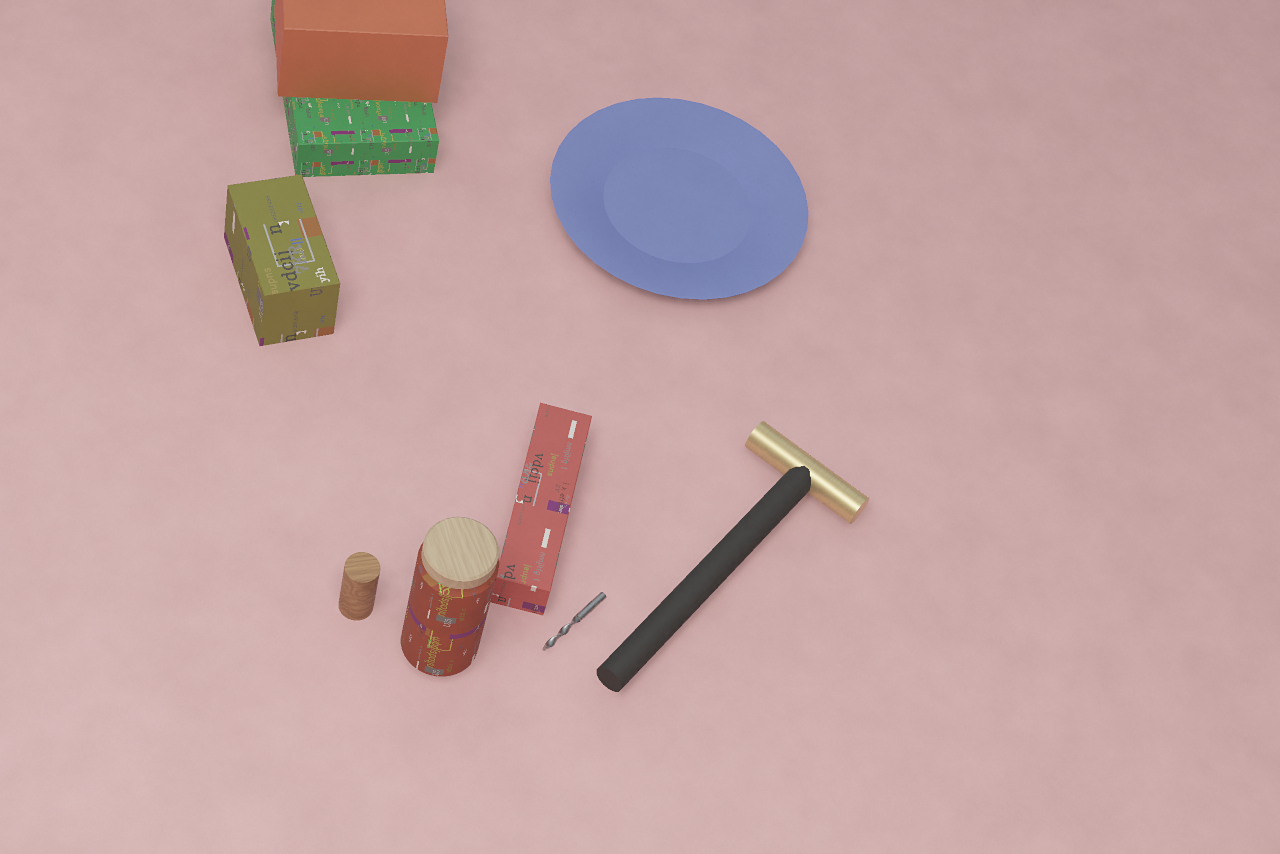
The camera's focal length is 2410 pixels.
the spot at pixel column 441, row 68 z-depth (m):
2.09
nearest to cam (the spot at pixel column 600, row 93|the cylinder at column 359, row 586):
cylinder at column 359, row 586
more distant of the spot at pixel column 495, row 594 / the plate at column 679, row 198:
plate at column 679, row 198
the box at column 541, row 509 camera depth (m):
1.90
